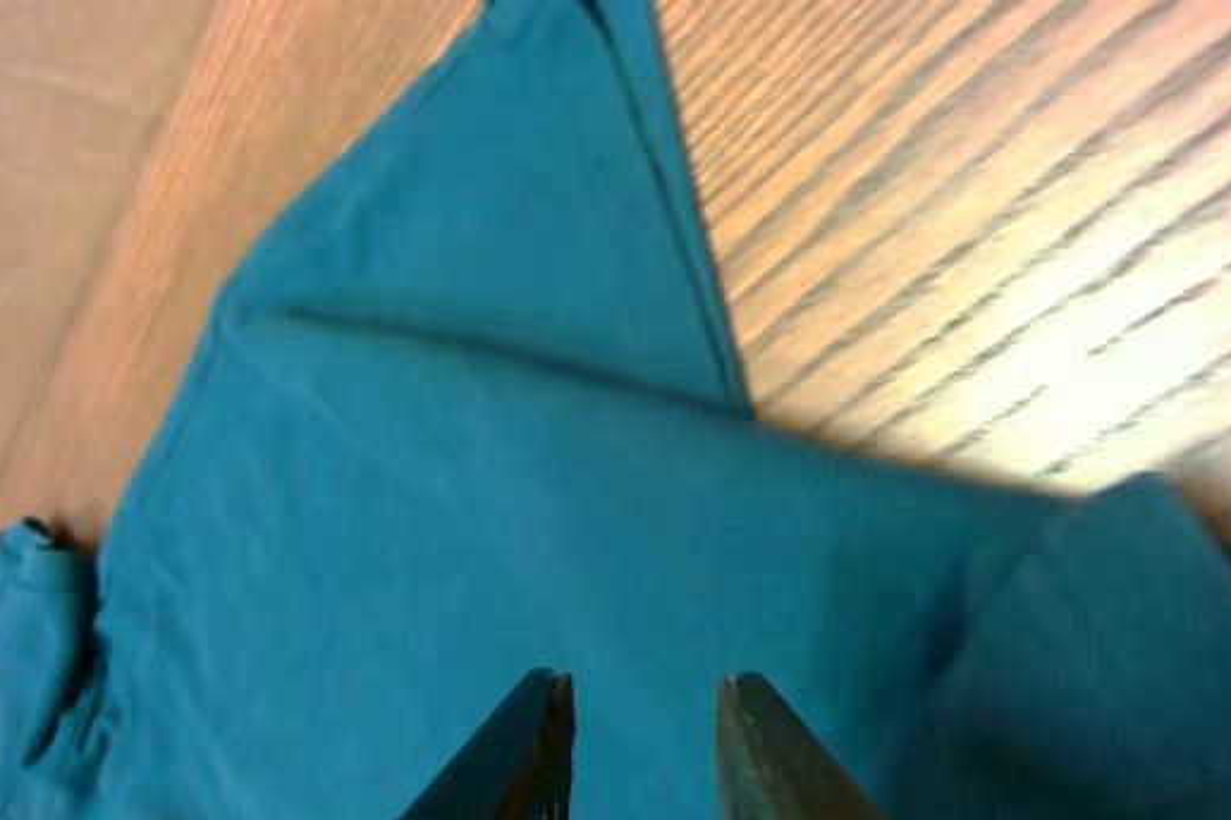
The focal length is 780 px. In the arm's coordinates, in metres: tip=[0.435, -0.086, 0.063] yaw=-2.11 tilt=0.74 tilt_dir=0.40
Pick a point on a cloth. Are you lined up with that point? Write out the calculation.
Cloth: at (464, 491)
Spot straight below the gripper: (844, 608)
Offset right in the image ≈ -0.114 m
Offset up in the image ≈ 0.015 m
Image right, in the arm's axes = (cos(yaw), sin(yaw)) = (cos(-2.11), sin(-2.11)) = (-0.513, -0.858)
Image up, in the arm's axes = (-sin(yaw), cos(yaw)) = (0.858, -0.513)
Move = offset right · image right + offset up · image up = -0.114 · (-0.513, -0.858) + 0.015 · (0.858, -0.513) = (0.071, 0.090) m
Target = tip + move = (0.435, -0.086) + (0.071, 0.090) = (0.506, 0.004) m
Distance to move = √(0.071² + 0.090²) = 0.115 m
Lined up (within 0.02 m)? 0.115 ≥ 0.02, so no
